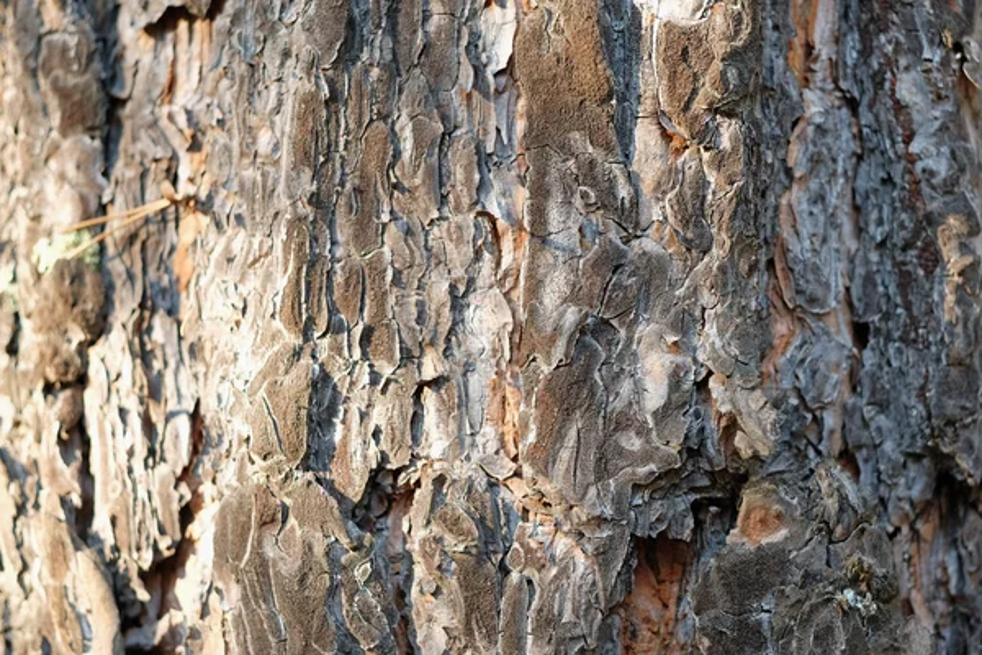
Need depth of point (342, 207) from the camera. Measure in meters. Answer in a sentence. From the viewpoint of this photo, point (342, 207) is 0.546 m away.
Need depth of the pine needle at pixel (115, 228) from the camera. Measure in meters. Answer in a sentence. From the viewpoint of this photo, the pine needle at pixel (115, 228) is 0.598 m away.
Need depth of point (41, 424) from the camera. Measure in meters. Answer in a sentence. From the viewpoint of this photo, point (41, 424) is 0.605 m away.
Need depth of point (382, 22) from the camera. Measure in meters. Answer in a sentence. From the viewpoint of this photo, point (382, 22) is 0.544 m away.
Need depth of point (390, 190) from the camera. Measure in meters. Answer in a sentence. From the viewpoint of this photo, point (390, 190) is 0.543 m away.
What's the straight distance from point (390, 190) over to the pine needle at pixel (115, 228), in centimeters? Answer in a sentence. The segment joining point (390, 190) and the pine needle at pixel (115, 228) has a length of 12.6 cm.
